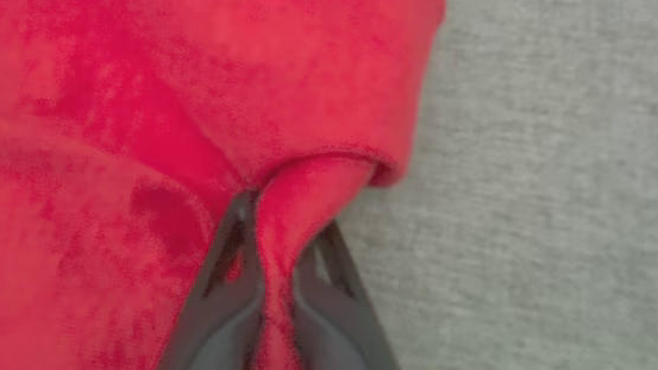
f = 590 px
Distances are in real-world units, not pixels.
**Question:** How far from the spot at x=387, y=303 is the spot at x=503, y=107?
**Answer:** 1.7 in

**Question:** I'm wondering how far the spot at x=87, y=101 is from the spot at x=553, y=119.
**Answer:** 3.5 in

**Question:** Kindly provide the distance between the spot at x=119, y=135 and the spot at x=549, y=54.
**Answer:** 3.4 in

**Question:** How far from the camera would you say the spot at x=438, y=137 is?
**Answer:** 4.4 in

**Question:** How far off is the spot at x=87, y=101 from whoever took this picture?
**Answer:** 4.4 in

